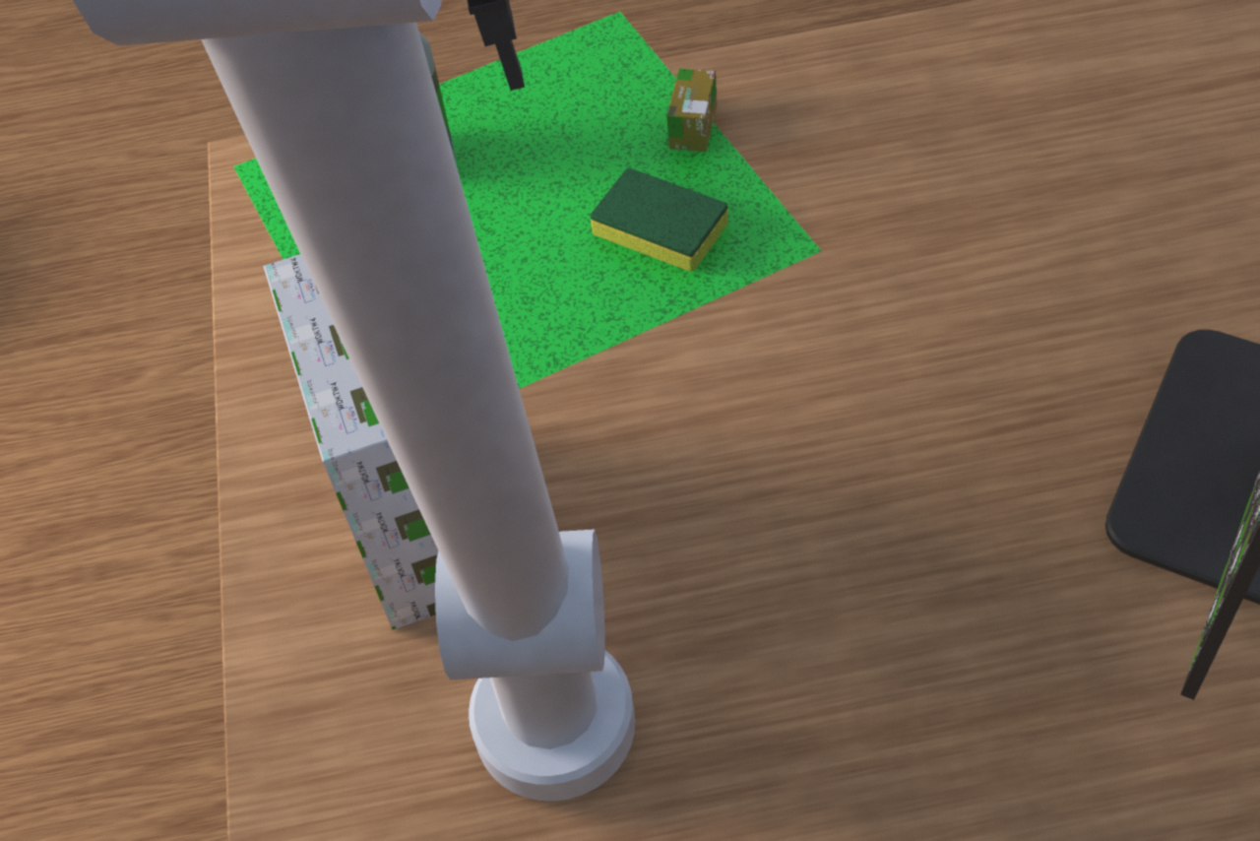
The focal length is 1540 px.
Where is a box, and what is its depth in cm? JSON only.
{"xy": [692, 109], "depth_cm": 133.6}
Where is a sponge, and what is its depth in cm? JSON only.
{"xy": [660, 219], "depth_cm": 128.4}
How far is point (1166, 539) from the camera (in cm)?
108.4
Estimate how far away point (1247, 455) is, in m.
1.120
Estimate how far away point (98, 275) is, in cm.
245.1
